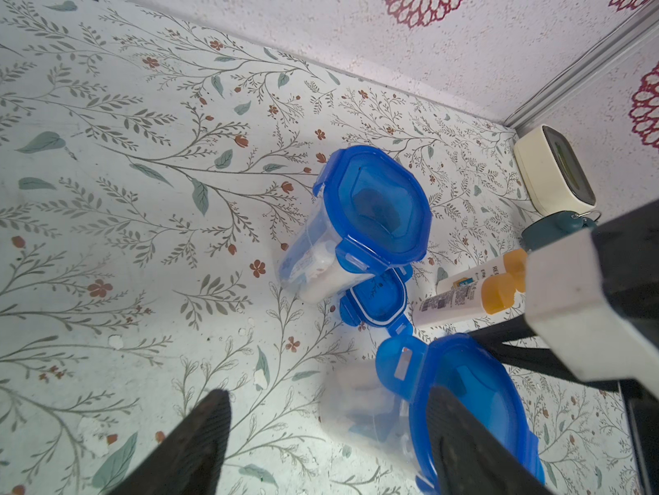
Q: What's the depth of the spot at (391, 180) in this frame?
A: It's about 20.4 centimeters away.
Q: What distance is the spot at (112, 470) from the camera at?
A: Close to 19.1 centimeters.
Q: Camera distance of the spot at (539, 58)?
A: Close to 57.6 centimeters.
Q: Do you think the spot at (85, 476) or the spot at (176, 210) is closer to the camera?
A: The closer one is the spot at (85, 476).
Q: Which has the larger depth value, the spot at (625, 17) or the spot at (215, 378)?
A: That would be the spot at (625, 17).
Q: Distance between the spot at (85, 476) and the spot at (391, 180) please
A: Estimated: 27.9 centimeters.
